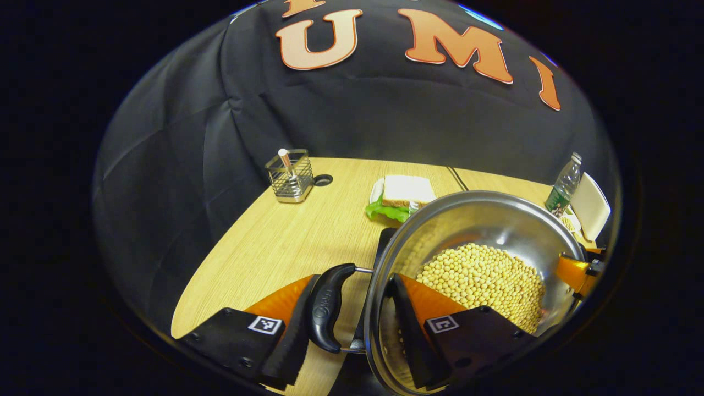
Tell me how far into the scene point (399, 117) sits, measured from the camera.
roughly 47.9 centimeters

What's the additional depth of point (428, 80) compared with the black side handle near (329, 315)?
roughly 26.0 centimeters

Using depth, how far is point (309, 313) from point (458, 225)?
roughly 19.1 centimeters

Which of the two, point (401, 242) or point (309, 313), is further from the camera?
point (401, 242)

